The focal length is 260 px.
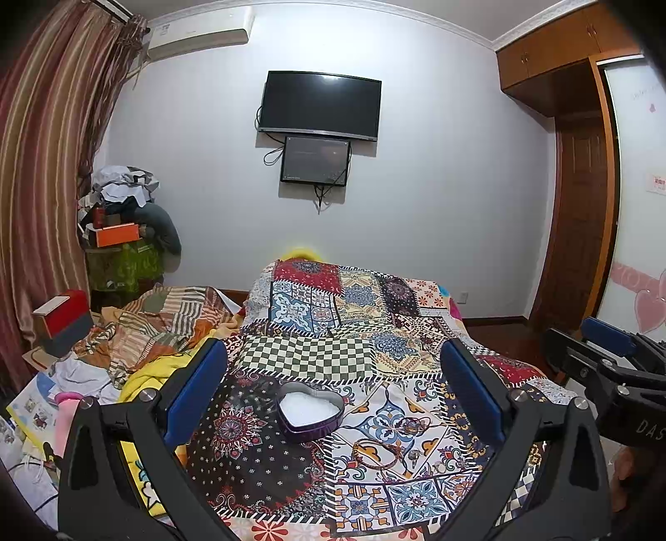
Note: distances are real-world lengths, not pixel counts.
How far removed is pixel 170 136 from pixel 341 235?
54.63 inches

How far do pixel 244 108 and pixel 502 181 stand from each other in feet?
6.353

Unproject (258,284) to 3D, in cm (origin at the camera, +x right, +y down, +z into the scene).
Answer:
(-24.9, 5.3, 81.4)

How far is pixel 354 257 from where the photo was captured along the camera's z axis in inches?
66.16

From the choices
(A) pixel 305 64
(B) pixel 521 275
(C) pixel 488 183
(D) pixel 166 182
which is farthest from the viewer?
(B) pixel 521 275

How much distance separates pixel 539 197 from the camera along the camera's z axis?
5.447ft

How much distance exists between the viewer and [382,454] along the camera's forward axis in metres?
0.270

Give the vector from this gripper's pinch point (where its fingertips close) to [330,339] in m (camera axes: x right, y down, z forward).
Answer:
(-0.007, 0.109, 0.374)

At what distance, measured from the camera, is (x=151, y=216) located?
1.222 metres

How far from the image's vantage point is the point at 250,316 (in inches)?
28.14

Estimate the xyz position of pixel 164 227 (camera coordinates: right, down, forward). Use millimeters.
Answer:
(-1054, -253, 1326)

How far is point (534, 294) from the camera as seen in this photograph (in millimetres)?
1846

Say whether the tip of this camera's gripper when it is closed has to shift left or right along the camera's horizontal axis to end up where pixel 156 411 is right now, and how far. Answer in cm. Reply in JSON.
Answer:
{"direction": "left", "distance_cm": 5.8}

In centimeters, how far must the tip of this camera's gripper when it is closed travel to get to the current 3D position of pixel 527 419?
10.0

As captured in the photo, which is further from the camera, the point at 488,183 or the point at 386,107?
the point at 488,183

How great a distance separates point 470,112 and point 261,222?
1.708m

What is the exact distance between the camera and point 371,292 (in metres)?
0.894

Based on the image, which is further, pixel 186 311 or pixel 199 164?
pixel 199 164

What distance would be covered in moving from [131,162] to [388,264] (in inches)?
79.95

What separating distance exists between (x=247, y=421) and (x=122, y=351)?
1.843ft

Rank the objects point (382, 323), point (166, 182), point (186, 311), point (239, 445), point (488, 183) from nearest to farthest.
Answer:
point (239, 445) < point (382, 323) < point (186, 311) < point (166, 182) < point (488, 183)

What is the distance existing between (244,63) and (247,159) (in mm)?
737

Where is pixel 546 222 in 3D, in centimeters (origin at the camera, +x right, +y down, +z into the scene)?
(191.8, -41.6, 169.1)

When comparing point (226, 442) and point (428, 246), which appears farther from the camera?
point (428, 246)

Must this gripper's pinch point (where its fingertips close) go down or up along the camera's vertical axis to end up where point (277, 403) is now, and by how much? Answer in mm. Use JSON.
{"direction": "down", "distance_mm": 151}

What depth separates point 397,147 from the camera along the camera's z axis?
4.891ft

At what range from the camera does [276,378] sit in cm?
39.5
